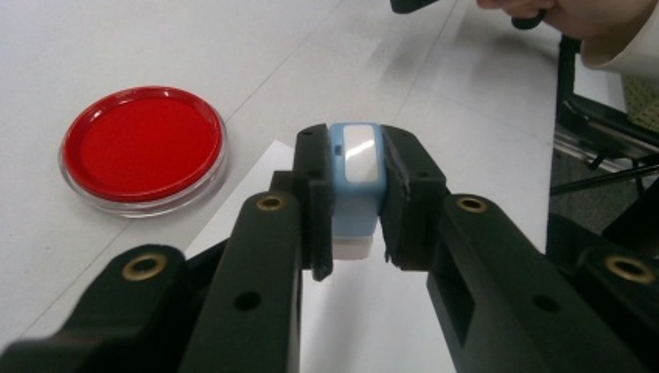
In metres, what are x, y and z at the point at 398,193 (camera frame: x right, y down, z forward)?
(0.019, 0.002, 0.088)

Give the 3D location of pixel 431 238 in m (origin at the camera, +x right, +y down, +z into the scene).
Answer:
(0.027, 0.014, 0.089)

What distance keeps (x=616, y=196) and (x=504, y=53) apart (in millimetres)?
1196

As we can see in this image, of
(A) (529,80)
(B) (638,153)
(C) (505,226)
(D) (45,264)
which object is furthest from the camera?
(B) (638,153)

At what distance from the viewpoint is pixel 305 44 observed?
264mm

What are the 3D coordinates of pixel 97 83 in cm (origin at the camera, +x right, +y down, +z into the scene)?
(-14.6, -6.5, 21.1)

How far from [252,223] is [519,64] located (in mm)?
308

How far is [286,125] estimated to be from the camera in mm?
212

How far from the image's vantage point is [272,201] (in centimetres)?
8.2

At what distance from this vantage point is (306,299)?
0.152 m

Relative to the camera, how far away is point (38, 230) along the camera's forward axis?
0.502ft

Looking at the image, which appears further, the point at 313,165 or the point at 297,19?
the point at 297,19

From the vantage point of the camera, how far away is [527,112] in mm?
254

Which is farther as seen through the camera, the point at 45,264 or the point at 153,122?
the point at 153,122

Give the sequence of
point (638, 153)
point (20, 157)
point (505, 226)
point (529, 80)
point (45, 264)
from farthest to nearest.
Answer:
point (638, 153) > point (529, 80) > point (20, 157) > point (45, 264) > point (505, 226)

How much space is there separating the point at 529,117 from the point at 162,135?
0.251 metres

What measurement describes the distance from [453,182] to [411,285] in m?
0.073

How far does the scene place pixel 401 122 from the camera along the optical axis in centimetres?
22.8

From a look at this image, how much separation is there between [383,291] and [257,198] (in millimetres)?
100

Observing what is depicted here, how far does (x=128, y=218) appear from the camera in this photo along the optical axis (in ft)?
0.532

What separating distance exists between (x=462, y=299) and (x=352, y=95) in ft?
0.602

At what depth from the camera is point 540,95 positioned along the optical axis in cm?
26.9

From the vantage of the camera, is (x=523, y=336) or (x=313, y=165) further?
(x=313, y=165)
